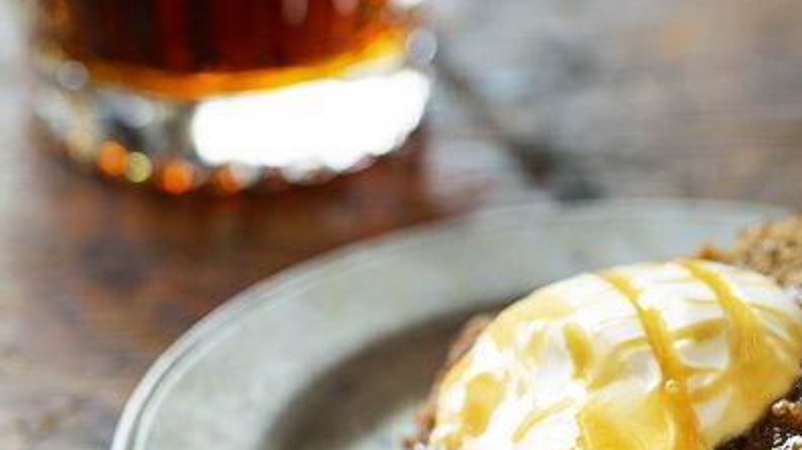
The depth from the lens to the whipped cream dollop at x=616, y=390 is 16.8in.
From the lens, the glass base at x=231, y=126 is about 23.2in away.
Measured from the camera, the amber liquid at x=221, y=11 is 22.6in away.
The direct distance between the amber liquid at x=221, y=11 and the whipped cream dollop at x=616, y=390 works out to 7.3in.
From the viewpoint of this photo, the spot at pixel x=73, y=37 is 23.1in away.
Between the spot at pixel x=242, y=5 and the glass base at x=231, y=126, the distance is 1.1in.
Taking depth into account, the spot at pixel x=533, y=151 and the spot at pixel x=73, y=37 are 4.2in apart.
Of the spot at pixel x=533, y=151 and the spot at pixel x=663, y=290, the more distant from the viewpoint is the spot at pixel x=533, y=151.
